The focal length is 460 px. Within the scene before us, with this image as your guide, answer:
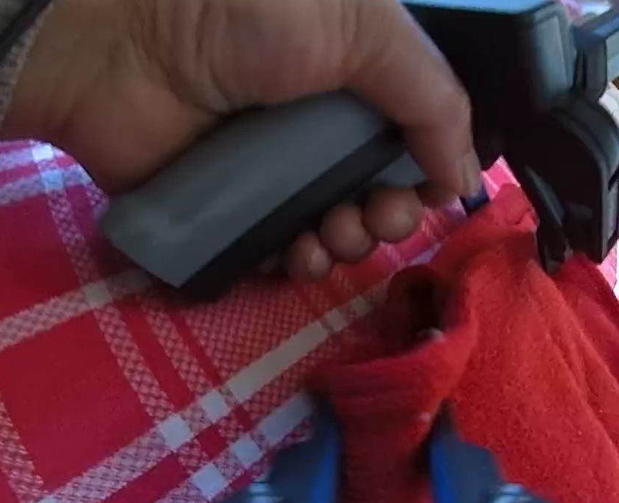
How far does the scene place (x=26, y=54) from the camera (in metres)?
0.08

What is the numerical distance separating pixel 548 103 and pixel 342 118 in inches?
2.23

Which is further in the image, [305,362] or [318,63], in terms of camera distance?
[305,362]

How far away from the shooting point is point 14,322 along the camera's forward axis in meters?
0.10

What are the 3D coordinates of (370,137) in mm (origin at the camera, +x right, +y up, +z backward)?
(16, 31, -118)

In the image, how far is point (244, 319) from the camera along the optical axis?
0.13m

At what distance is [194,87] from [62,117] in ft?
0.11

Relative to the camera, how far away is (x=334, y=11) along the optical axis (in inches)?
3.61

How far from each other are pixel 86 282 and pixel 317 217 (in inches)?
2.63

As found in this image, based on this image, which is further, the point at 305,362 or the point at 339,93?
the point at 305,362

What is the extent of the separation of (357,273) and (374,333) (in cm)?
2.6

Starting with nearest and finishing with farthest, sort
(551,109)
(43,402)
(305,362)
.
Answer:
(43,402) < (551,109) < (305,362)

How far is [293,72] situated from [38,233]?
82 millimetres

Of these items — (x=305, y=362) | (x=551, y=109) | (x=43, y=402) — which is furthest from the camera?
(x=305, y=362)

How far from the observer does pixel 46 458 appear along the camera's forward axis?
0.263ft

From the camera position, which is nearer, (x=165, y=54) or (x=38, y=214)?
(x=165, y=54)

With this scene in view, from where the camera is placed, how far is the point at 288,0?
0.289 feet

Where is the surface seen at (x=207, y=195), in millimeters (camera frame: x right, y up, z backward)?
(-24, 13, -105)

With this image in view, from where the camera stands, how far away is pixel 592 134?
114 mm

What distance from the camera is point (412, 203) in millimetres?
139

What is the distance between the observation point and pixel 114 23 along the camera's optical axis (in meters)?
0.09

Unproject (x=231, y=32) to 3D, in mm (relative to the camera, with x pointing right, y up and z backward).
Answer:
(-18, 48, -90)

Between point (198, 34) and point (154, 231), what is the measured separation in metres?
0.04
